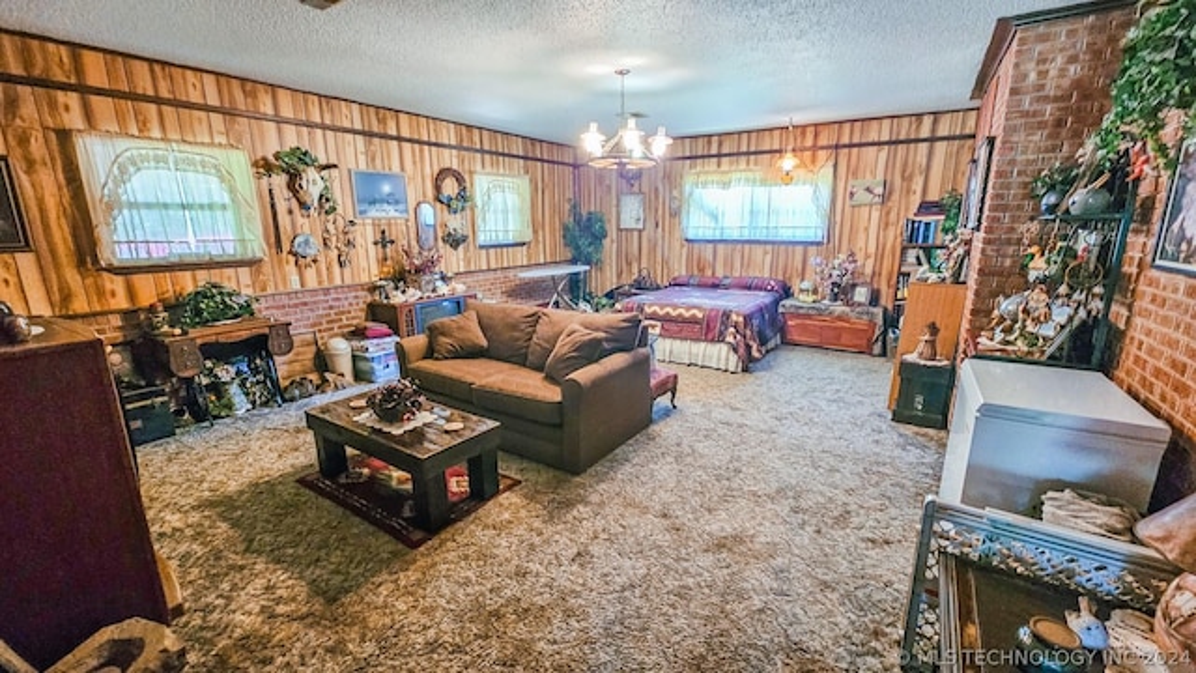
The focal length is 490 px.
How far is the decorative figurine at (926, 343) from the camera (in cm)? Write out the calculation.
Opposite edges: (935, 321), (919, 360)
Physical span ≈ 30.4 cm
Span in pixels = √((935 - 919)² + (360 - 321)²) = 42 px
Distance from the camera = focal length × physical span / span in pixels = 490 × 30.4 / 42 = 354.7 cm
